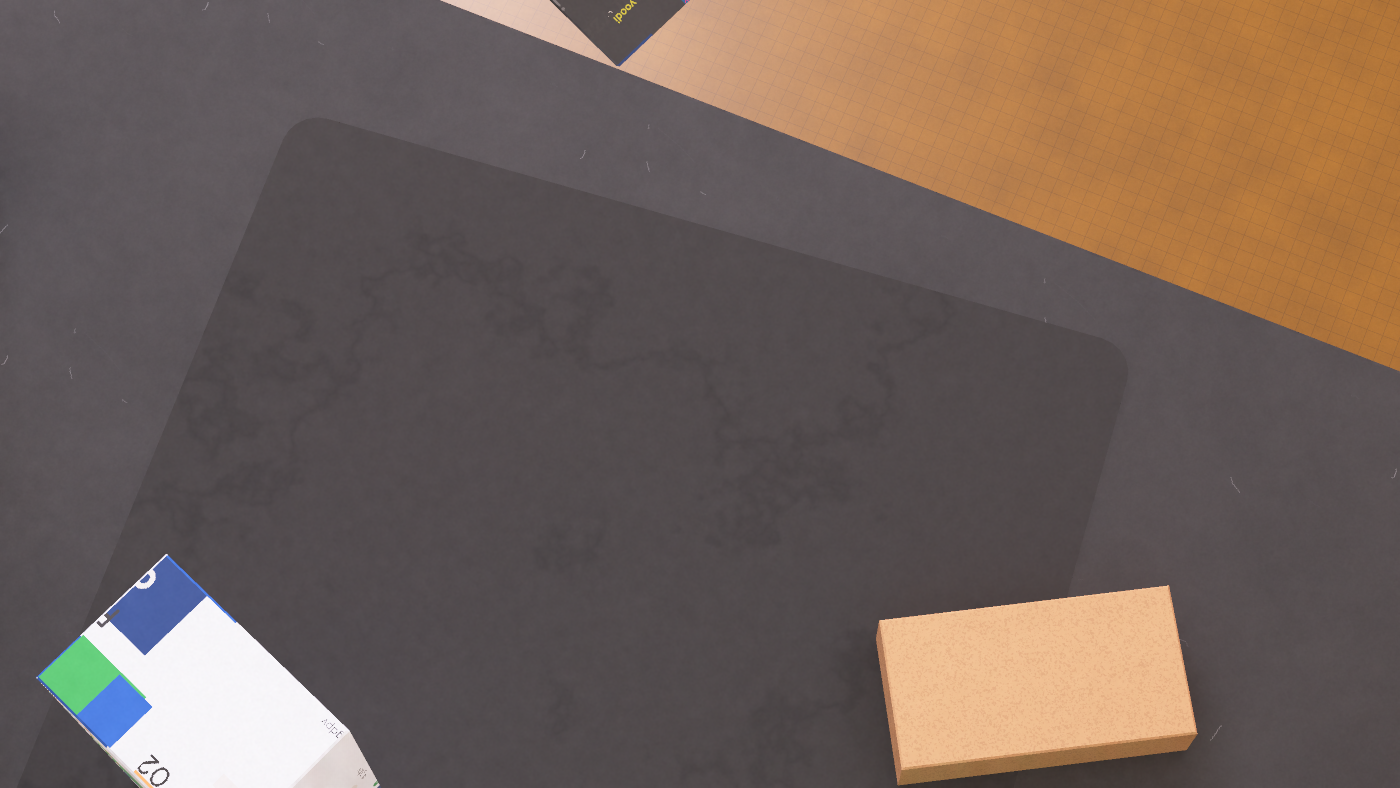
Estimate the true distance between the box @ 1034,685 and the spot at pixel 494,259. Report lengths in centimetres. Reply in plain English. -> ~29.9cm
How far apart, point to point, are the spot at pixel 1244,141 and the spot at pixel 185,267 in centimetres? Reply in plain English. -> They're about 97.9cm apart.
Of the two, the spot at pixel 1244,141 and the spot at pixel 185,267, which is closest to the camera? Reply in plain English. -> The closer one is the spot at pixel 185,267.
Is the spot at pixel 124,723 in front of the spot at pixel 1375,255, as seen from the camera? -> Yep.
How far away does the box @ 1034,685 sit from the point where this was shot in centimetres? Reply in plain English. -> Maybe 106.7cm.
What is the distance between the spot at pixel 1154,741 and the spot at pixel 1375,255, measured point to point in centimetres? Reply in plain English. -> Around 90.8cm, point to point.
